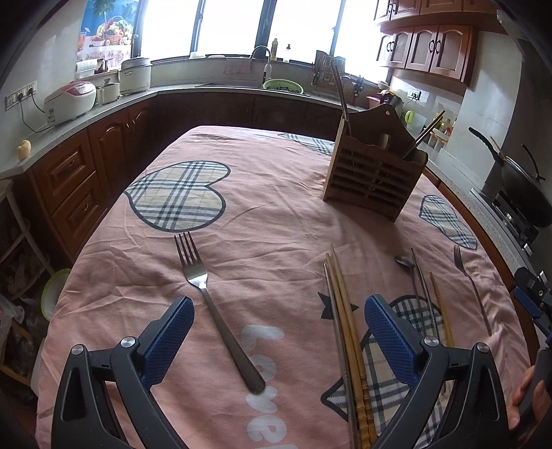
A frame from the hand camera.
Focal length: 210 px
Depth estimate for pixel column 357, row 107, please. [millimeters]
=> 1600 mm
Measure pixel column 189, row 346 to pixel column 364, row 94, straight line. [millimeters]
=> 2179 mm
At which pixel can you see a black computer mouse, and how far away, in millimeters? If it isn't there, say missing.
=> missing
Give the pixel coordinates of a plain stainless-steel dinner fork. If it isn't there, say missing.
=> column 216, row 310
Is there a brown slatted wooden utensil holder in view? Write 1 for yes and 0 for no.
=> 1
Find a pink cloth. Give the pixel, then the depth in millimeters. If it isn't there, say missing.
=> column 262, row 207, 342 mm
